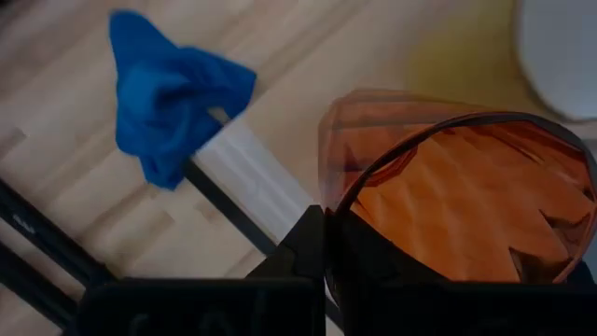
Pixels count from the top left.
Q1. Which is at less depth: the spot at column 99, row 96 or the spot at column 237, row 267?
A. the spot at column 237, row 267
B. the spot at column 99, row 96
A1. B.

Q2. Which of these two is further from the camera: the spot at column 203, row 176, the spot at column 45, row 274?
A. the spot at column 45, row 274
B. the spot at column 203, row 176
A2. A.

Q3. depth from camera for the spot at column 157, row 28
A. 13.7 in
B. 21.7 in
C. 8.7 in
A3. A.

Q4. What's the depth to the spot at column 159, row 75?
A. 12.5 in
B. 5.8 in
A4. A.

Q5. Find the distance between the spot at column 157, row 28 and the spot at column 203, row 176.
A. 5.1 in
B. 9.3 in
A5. B.

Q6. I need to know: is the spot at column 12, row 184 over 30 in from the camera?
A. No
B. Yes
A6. A.

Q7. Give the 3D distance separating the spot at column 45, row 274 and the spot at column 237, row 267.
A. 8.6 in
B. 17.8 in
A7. A.

